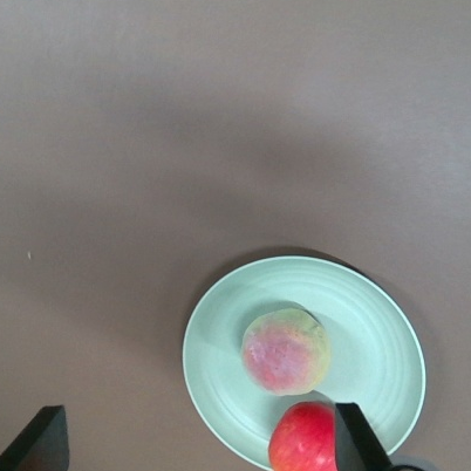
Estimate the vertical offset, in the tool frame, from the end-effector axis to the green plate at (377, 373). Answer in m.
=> Shift 0.084 metres down.
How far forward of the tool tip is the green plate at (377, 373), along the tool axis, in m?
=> About 0.239 metres, forward only.
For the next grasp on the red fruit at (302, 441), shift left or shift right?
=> Looks like right.
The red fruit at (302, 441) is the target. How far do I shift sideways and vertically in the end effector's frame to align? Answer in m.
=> Shift 0.073 metres right and 0.130 metres down.
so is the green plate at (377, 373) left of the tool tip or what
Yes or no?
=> No.
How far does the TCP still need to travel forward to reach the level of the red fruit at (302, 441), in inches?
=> Around 8.1 inches forward.
